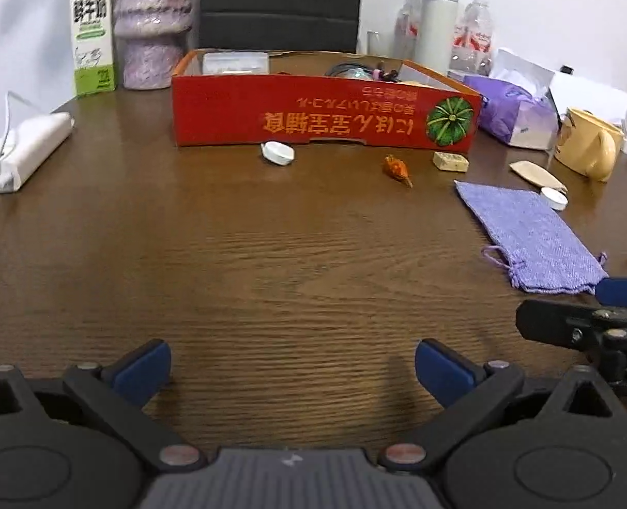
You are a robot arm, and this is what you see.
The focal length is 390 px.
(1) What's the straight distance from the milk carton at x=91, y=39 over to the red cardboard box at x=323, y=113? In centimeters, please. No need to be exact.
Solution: 45 cm
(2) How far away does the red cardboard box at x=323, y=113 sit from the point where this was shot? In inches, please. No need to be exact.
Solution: 14 in
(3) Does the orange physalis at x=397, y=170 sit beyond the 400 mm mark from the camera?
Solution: No
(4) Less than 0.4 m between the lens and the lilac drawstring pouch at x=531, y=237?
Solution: Yes
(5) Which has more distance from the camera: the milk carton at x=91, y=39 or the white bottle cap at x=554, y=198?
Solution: The milk carton
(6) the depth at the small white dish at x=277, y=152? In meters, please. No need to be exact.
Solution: 0.32 m
